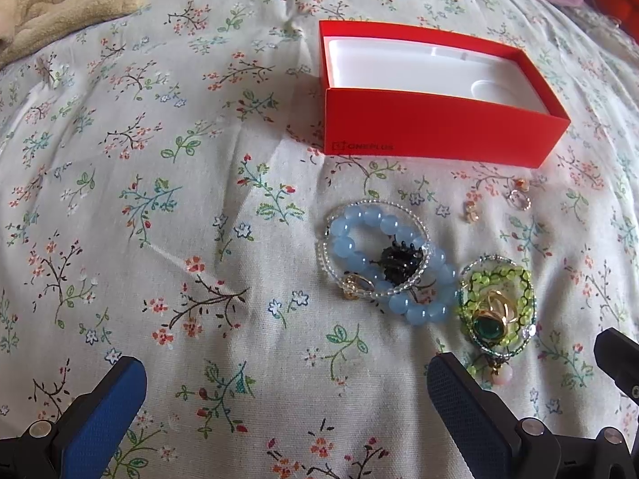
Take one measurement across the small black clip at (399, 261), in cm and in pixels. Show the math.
True size ≈ 2.2 cm
Edges: (383, 249), (415, 273)
Size in the image = sqrt((415 - 383)^2 + (273 - 249)^2) = 40 px
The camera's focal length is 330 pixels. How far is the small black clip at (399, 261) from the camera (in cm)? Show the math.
Distance from the camera = focal length * true size / size in the image = 330 * 2.2 / 40 = 18.2 cm
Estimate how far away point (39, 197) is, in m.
0.22
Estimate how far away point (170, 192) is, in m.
0.20
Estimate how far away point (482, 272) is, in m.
0.17
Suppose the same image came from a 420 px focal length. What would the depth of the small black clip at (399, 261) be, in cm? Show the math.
Distance from the camera = focal length * true size / size in the image = 420 * 2.2 / 40 = 23.1 cm
